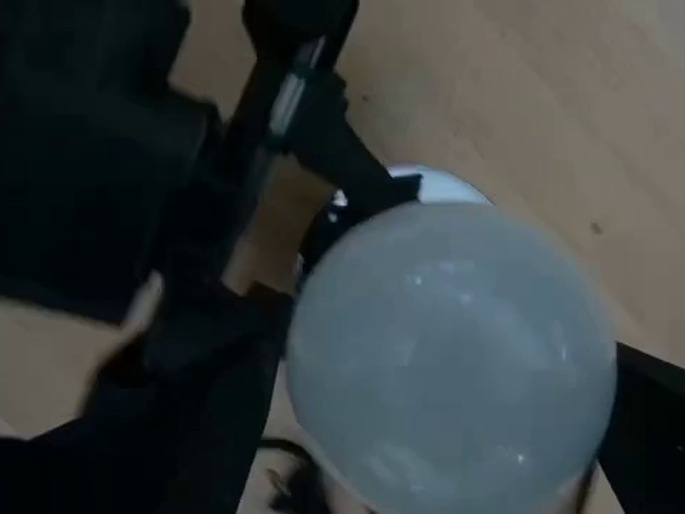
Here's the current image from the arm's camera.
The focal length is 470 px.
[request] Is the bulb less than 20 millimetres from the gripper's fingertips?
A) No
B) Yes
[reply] A) No
